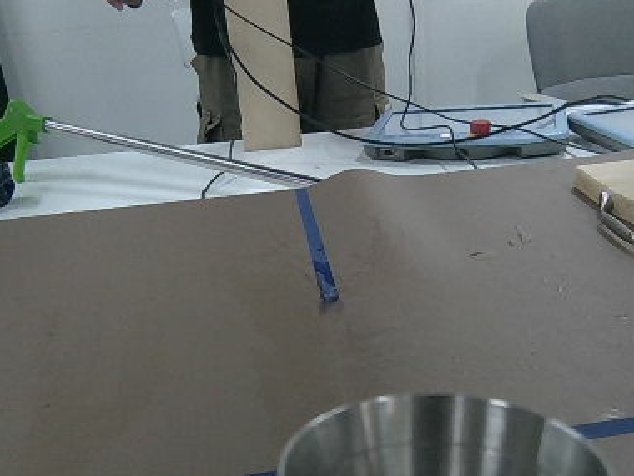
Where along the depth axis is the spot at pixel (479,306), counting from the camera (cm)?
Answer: 43.0 cm.
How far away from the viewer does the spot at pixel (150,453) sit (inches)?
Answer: 12.9 in.
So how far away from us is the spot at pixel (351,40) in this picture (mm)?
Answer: 1599 mm.
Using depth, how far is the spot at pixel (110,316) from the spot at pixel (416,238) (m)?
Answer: 0.209 m.
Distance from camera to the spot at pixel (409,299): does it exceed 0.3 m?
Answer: Yes.
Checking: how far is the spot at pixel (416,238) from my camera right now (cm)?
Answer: 53.7 cm.
